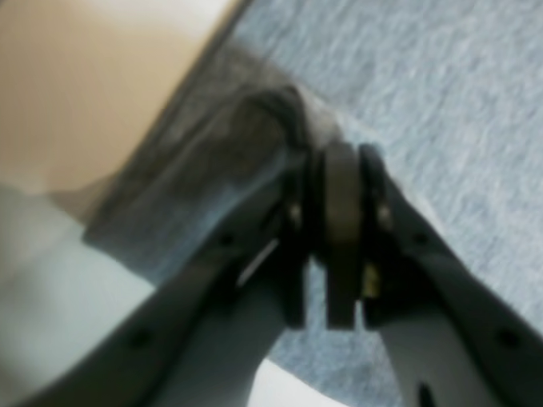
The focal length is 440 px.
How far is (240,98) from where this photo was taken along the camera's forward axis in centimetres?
14.7

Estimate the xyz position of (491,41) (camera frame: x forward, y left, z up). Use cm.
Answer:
(15.9, -8.6, 6.3)

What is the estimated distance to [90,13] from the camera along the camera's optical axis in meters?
0.137

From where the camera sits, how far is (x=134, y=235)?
151 millimetres

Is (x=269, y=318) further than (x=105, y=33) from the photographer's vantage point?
No

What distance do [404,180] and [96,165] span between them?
10.8cm

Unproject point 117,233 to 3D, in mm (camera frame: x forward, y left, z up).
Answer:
(151, 50, -10)

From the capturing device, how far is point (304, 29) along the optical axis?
14.8 centimetres

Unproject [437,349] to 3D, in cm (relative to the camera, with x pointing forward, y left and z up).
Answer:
(7.0, -2.8, -2.4)

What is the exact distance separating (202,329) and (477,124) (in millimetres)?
142

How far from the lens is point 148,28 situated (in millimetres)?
141

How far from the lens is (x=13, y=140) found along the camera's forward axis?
141 mm

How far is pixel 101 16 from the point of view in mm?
137

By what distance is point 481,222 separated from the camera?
0.567 feet

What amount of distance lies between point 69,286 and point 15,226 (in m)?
0.025

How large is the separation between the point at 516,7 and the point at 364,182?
0.117 m

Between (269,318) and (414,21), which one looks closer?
(269,318)

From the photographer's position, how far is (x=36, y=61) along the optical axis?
136 millimetres

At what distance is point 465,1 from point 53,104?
0.147m

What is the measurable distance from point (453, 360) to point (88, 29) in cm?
13.4
